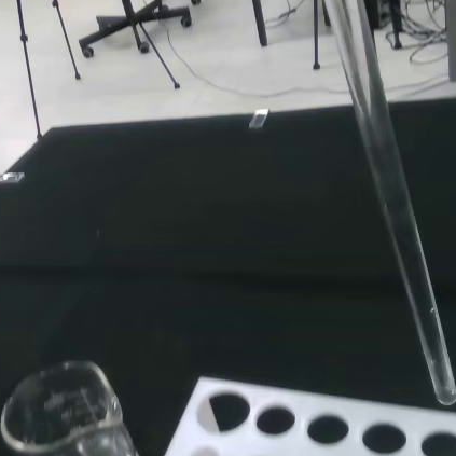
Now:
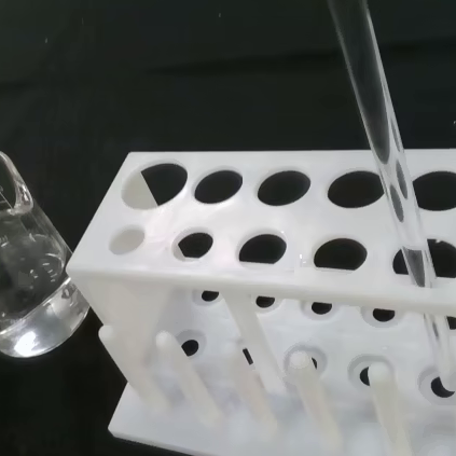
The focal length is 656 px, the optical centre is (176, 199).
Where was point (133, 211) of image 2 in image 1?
[207, 434]
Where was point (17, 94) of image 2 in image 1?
[73, 281]
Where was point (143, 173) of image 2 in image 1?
[211, 398]
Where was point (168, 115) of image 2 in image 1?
[208, 320]
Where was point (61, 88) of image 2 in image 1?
[112, 281]
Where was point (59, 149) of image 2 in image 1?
[112, 340]
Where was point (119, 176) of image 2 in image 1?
[192, 399]
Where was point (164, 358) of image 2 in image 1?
out of view
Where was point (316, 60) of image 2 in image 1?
[333, 287]
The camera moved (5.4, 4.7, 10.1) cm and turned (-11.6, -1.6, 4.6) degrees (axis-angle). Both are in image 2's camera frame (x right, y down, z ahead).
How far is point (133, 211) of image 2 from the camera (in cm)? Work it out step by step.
In image 1: (207, 434)
Lens distortion: small
Corrected for the turn = (207, 434) rotated by (11.6, 1.6, -4.6) degrees = (236, 289)
Disparity in x = 236 - 133 = 103 px
Pixels from centre = 236 - 176 = 60 px
Depth = (focal length · move right - pixels from centre · move ahead) / disparity = (656 · 5.4 - 60 · 10.1) / 103 = (3542.4 - 606) / 103 = 2936.4 / 103 = 28.5 cm
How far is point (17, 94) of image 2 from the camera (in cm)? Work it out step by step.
In image 1: (73, 281)
Lens distortion: small
Corrected for the turn = (73, 281) rotated by (11.6, 1.6, -4.6) degrees = (94, 155)
Disparity in x = 94 - 17 = 77 px
Pixels from centre = 94 - 176 = -82 px
Depth = (focal length · move right - pixels from centre · move ahead) / disparity = (656 · 5.4 - (-82) · 10.1) / 77 = (3542.4 - (-828.2)) / 77 = 4370.6 / 77 = 56.8 cm
